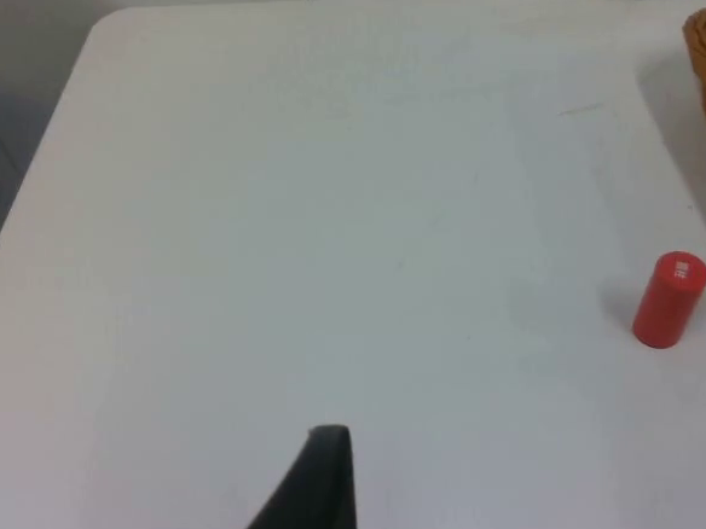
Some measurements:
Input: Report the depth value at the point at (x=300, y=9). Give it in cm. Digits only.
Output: 75.3
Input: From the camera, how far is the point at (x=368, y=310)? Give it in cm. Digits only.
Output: 48.9
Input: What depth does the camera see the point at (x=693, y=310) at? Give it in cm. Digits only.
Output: 43.4
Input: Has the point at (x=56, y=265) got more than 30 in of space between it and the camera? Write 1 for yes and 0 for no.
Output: 0
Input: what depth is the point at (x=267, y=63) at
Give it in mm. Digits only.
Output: 691
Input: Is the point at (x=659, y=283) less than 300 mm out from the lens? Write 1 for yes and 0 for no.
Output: 0
